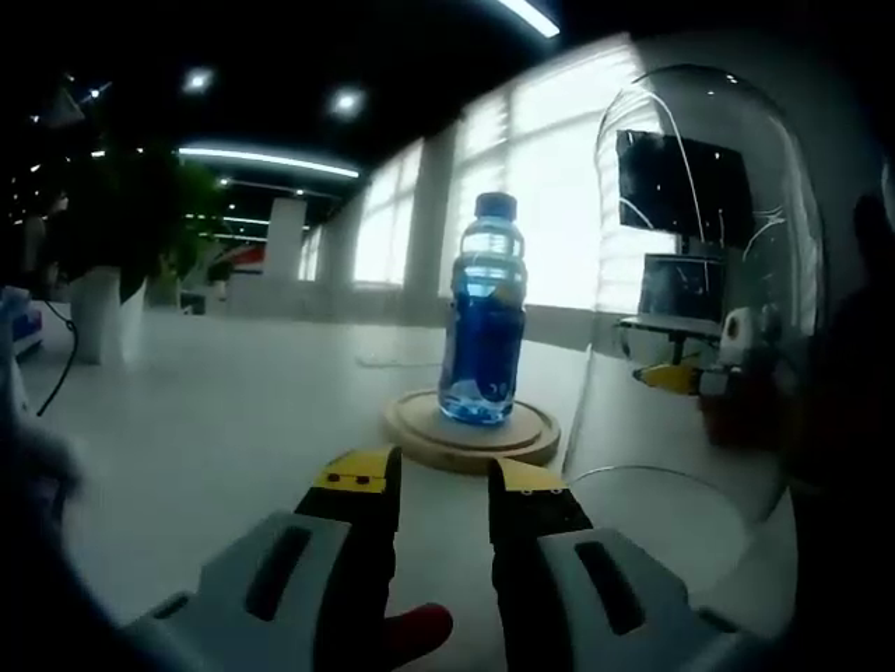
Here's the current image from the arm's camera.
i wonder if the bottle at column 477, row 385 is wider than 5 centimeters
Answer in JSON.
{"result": true}
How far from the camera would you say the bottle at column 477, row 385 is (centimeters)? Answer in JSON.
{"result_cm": 25.6}
